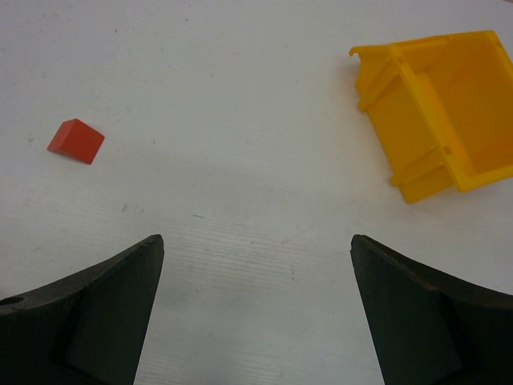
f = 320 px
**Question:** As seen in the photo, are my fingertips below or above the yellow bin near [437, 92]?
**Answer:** Below

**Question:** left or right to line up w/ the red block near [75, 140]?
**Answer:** Left

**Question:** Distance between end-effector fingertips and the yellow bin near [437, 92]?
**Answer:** Roughly 12.6 inches

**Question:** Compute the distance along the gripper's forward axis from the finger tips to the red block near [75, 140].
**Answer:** Roughly 4.6 inches

